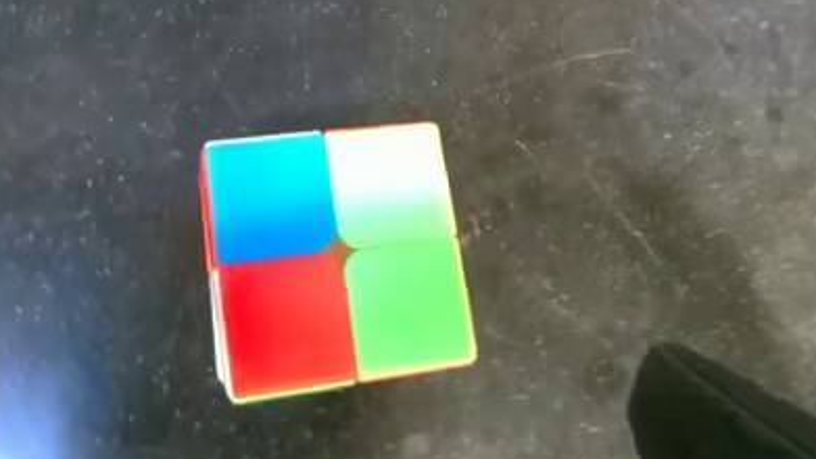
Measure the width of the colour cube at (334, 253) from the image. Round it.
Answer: 0.05 metres
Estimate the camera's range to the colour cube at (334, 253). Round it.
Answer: 0.13 metres
